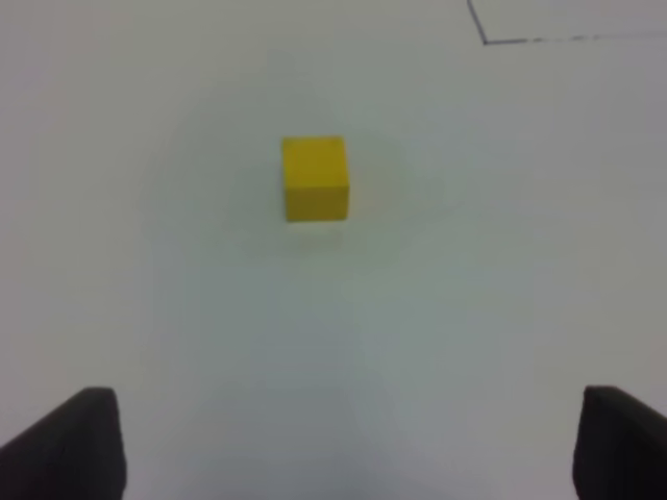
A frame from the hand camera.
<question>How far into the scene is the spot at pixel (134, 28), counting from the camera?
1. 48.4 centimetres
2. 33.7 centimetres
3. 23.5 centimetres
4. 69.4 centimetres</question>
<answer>1</answer>
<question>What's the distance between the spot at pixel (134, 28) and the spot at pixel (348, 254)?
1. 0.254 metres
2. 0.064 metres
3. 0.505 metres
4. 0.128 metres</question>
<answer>1</answer>
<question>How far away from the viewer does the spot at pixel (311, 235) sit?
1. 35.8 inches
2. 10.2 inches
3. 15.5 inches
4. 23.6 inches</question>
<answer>3</answer>
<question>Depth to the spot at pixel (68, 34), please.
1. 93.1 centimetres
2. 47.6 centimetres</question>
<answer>2</answer>
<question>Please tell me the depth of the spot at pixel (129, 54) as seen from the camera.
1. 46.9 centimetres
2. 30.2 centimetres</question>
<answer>1</answer>
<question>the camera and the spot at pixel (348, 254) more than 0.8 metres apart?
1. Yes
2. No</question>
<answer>2</answer>
